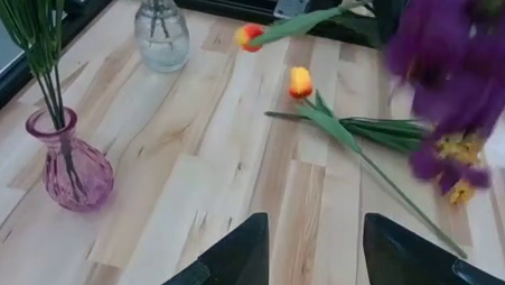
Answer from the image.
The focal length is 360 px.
Carrying the pink vase seen at (76,168) to the tulip stem seen at (438,231) means a horizontal move to the right in the frame.
the on-screen vertical direction for getting the tulip stem seen at (438,231) to the pink vase seen at (76,168) is up
